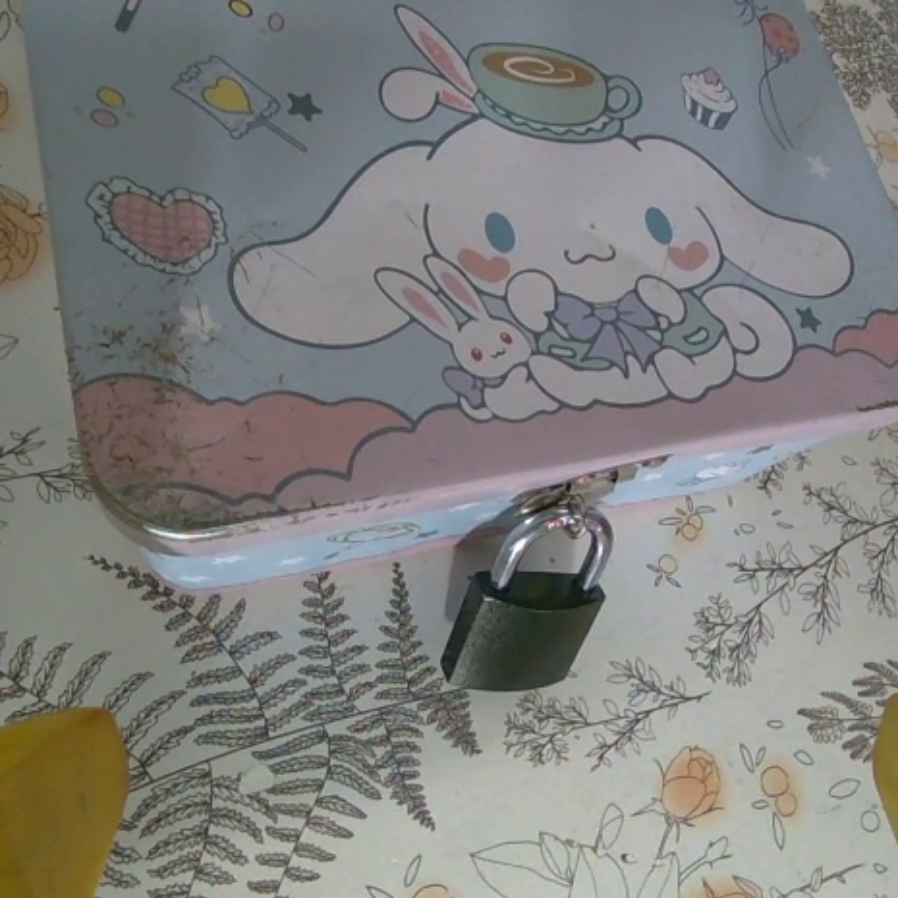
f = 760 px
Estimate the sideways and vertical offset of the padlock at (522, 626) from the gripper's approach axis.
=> right by 0.006 m, down by 0.032 m
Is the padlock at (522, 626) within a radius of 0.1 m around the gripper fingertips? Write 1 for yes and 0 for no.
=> 1
